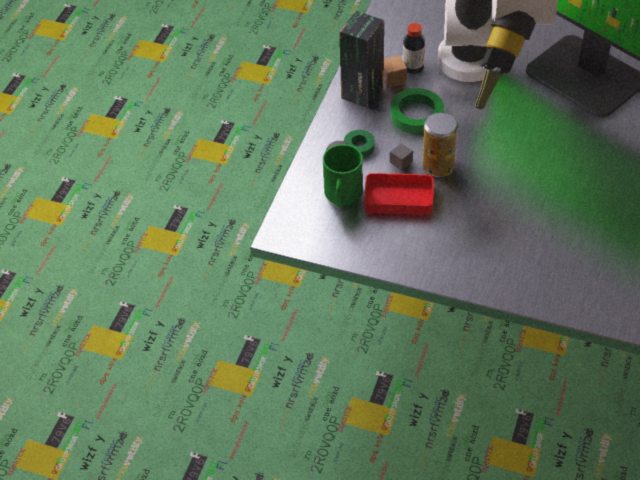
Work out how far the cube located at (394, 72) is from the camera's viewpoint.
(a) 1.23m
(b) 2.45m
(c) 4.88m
(b) 2.45m
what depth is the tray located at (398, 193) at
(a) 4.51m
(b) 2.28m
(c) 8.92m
(b) 2.28m
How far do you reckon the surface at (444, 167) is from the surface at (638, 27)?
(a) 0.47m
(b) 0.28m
(a) 0.47m
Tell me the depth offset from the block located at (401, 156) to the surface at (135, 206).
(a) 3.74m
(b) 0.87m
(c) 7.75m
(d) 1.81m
(b) 0.87m
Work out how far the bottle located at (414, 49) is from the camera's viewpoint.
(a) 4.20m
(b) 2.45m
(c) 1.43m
(b) 2.45m
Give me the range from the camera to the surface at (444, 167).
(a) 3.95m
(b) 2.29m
(b) 2.29m
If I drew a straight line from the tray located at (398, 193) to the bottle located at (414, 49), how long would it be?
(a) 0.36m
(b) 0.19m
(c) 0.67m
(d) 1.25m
(a) 0.36m
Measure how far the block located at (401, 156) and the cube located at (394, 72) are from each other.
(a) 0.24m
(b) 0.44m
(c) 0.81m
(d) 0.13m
(a) 0.24m
